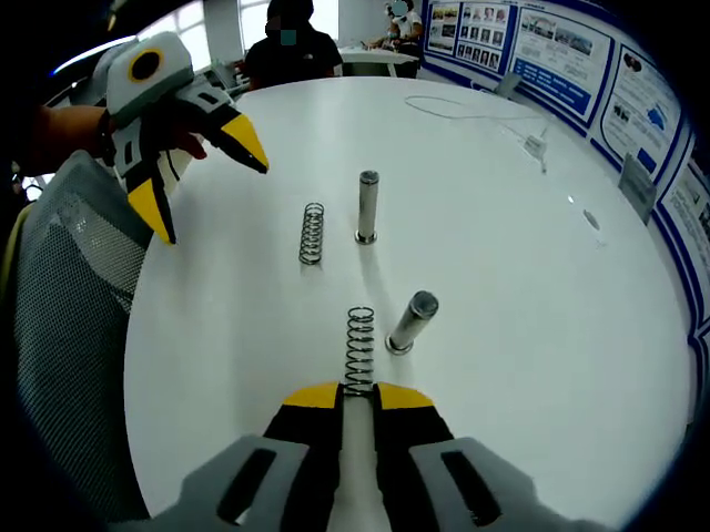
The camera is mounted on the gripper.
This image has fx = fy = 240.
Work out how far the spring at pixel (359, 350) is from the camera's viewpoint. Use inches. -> About 5.2 inches
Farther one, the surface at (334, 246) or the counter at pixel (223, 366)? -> The surface at (334, 246)
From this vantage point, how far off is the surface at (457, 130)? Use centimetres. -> About 31.5 centimetres
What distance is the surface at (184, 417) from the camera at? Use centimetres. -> About 10.1 centimetres
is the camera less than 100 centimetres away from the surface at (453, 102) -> Yes
